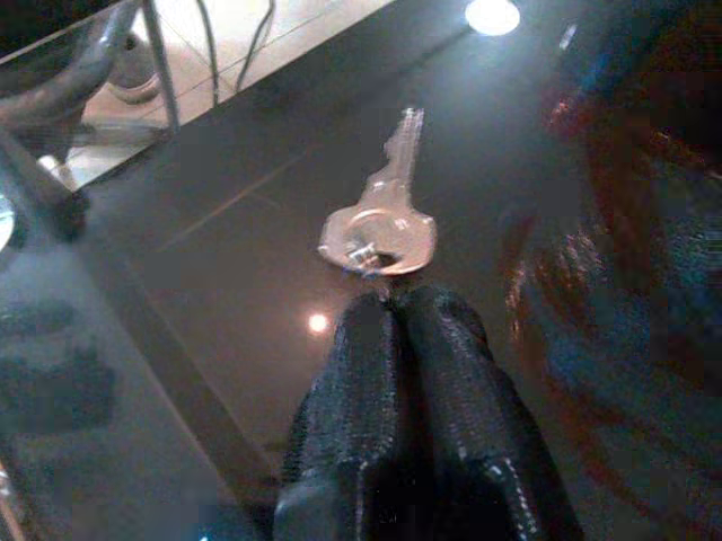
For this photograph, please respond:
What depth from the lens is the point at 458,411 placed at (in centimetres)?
6.1

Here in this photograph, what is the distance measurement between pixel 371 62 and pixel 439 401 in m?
0.18

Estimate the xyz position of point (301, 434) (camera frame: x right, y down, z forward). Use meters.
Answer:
(-0.008, 0.023, 0.062)

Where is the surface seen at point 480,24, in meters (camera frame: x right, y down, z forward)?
(0.058, -0.117, 0.218)

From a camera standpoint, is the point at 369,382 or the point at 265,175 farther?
the point at 265,175

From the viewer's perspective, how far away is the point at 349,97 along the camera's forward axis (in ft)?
0.63

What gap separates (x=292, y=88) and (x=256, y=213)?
65 millimetres

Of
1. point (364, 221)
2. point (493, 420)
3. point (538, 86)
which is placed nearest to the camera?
point (493, 420)

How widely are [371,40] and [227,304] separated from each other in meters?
0.14

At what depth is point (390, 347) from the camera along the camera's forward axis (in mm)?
72

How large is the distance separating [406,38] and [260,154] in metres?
0.09

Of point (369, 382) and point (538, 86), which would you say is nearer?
point (369, 382)

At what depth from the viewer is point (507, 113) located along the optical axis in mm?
195

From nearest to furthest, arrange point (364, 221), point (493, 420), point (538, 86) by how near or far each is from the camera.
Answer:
point (493, 420)
point (364, 221)
point (538, 86)

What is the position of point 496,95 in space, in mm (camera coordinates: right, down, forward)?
(60, -75, 199)

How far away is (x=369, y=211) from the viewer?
0.504 feet

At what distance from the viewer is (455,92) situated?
19.8 centimetres

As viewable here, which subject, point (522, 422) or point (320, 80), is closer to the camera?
point (522, 422)

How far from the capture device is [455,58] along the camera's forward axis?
0.21 meters

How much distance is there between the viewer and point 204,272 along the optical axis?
0.15 metres

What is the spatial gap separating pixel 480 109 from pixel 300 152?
3.14 inches

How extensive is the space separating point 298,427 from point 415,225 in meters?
0.10

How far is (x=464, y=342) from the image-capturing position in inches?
2.87
